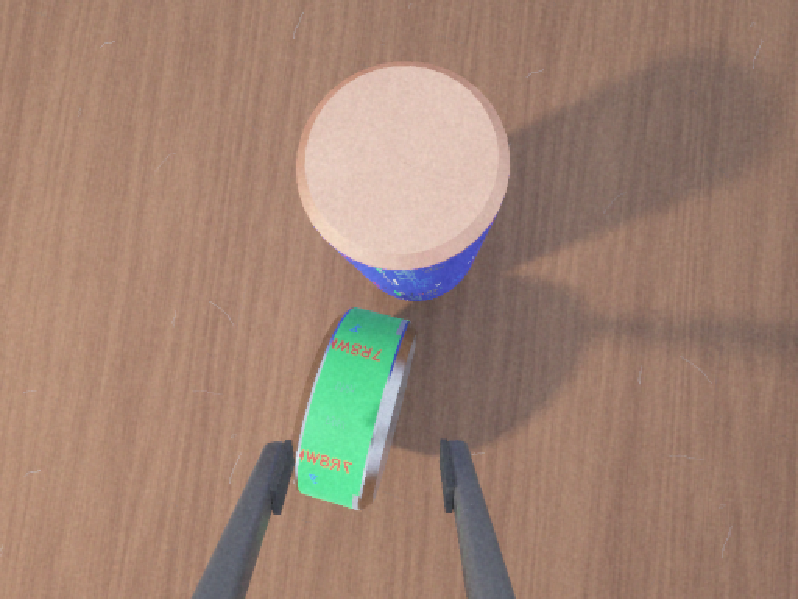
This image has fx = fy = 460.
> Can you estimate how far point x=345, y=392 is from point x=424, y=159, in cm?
8.8
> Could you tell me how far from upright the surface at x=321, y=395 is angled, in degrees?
82
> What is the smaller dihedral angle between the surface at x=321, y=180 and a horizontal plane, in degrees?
0
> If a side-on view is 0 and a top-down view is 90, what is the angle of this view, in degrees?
83
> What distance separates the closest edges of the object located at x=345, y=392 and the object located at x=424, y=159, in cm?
1.1
